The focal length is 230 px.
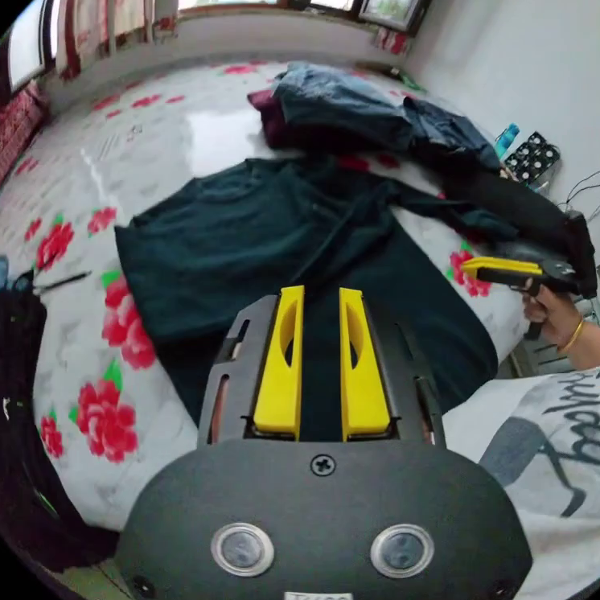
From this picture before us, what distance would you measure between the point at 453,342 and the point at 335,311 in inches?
9.35

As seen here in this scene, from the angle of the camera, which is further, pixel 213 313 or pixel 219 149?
pixel 219 149

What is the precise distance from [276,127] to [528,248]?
77.4 cm

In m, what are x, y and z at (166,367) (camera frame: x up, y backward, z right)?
(-0.100, -0.298, -0.198)

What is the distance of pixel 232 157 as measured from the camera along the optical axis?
0.501 meters

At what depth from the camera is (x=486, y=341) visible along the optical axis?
362 millimetres

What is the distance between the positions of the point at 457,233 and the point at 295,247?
1.477ft

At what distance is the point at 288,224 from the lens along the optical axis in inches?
16.24

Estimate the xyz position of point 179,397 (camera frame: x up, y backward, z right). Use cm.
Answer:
(-14.2, -29.2, -17.9)

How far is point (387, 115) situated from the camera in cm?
43.1

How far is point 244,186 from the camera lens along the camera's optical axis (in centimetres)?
45.1

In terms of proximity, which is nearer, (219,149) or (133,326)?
(133,326)

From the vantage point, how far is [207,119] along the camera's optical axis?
1.900 ft

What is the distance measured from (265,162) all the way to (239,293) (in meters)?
0.347

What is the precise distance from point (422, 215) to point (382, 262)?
0.235 metres

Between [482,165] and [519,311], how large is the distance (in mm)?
503

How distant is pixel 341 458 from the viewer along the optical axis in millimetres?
49

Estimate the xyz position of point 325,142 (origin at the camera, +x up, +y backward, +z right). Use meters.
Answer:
(0.424, -0.519, 0.058)

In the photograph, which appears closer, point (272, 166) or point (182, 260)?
point (182, 260)

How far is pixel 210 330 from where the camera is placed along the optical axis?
1.041 feet

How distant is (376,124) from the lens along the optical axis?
0.455 meters
